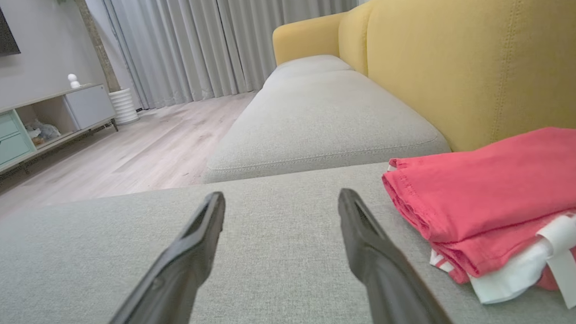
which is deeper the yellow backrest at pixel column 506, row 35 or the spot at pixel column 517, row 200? yellow backrest
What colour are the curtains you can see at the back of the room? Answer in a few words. Grey.
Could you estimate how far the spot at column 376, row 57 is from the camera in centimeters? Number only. 128
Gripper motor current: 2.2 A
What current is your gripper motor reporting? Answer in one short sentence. My gripper motor current reads 2.2 A.
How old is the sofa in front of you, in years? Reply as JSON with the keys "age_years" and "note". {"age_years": null, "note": "The sofa's age can't be told from the photo."}
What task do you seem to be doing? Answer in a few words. Handling folded fabric on a sofa.
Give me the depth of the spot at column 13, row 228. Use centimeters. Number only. 44
